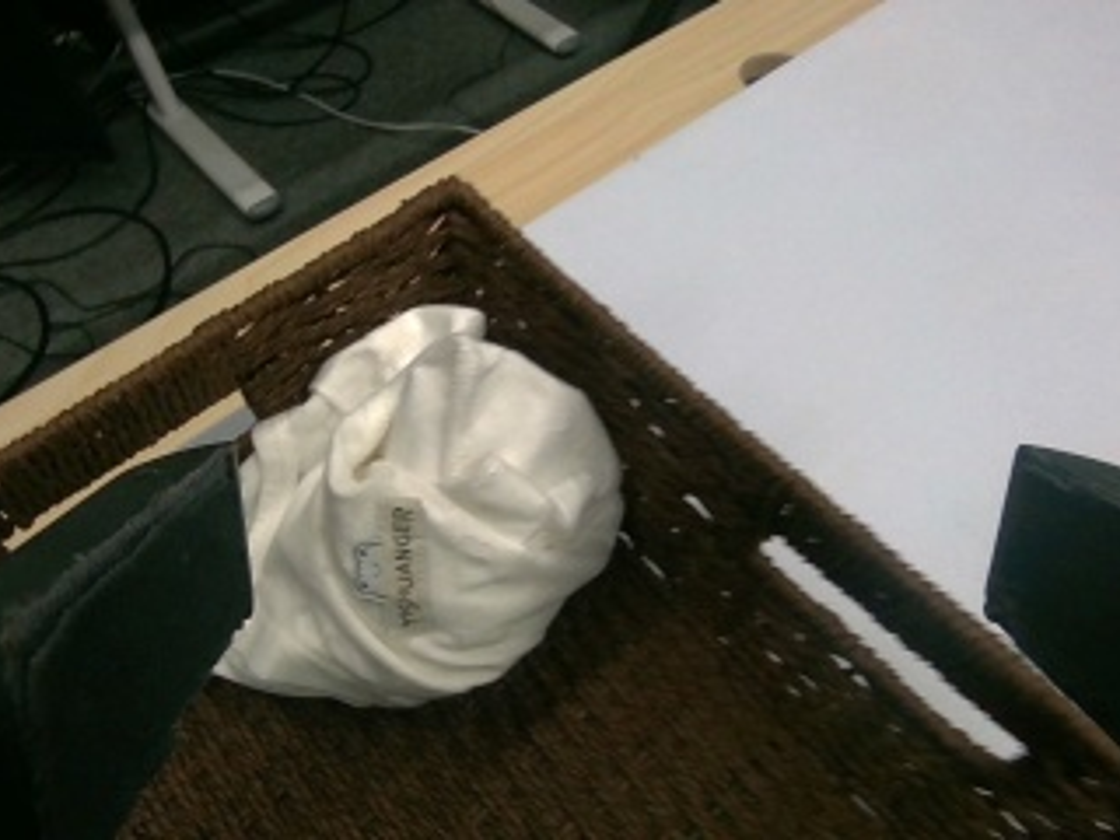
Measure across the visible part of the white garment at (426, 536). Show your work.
Actual size ≈ 12.4 cm
Opposite edges: (406, 703), (454, 311)
Size in the image = sqrt((454 - 406)^2 + (703 - 311)^2) = 395 px
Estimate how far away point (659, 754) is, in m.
0.26
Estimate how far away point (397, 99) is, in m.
1.51
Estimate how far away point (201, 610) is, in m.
0.08
